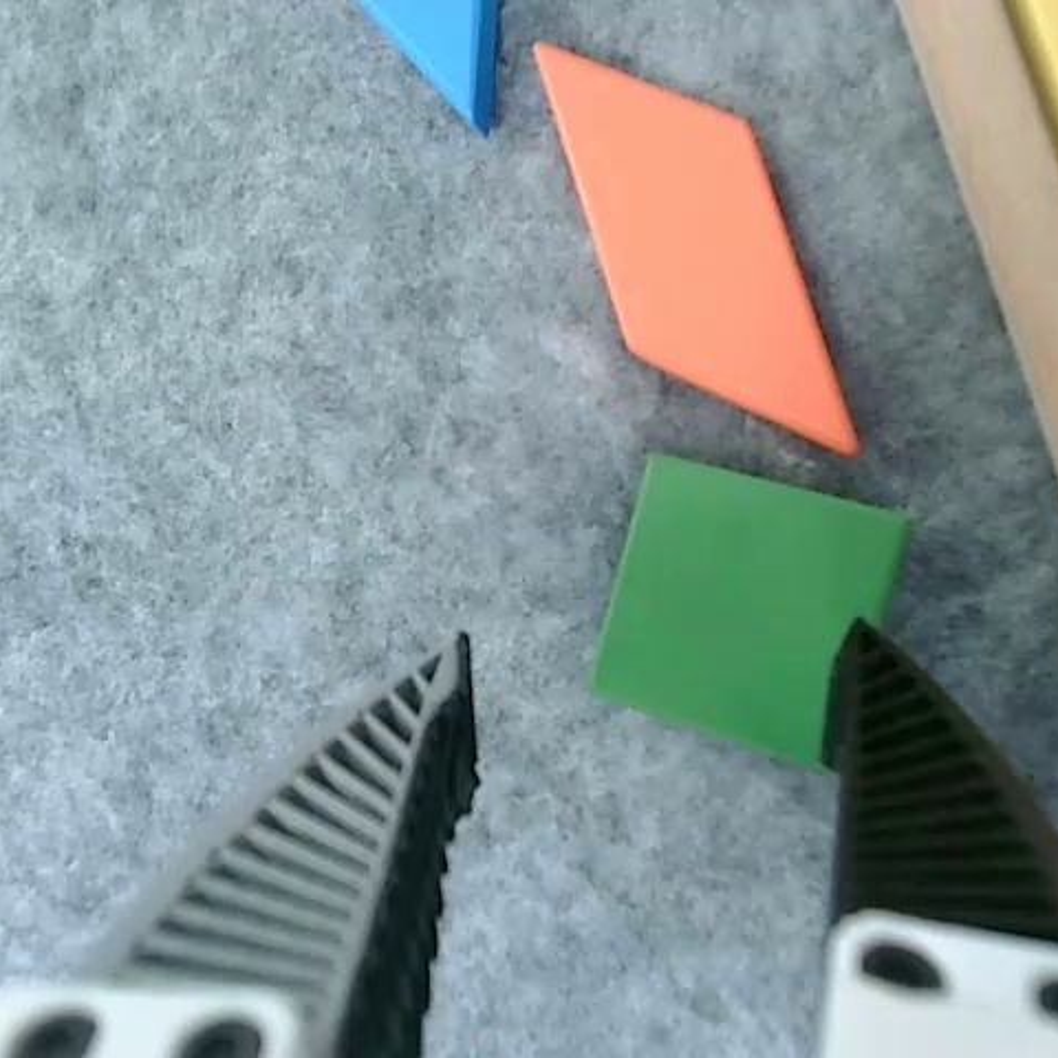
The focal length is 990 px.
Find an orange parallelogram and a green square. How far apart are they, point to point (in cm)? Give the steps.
Orange parallelogram: at (695, 252), depth ≈ 13.7 cm
Green square: at (743, 578), depth ≈ 13.4 cm
Difference in the image plane ≈ 4.5 cm
Depth difference = 13.7 - 13.4 = 0.3 cm
Distance = √(difference in the image plane² + depth difference²) = √(4.5² + 0.3²) = 4.5 cm
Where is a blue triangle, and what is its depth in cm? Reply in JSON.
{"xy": [446, 38], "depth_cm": 14.9}
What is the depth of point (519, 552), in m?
0.153
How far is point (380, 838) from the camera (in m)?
0.090
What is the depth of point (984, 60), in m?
0.127
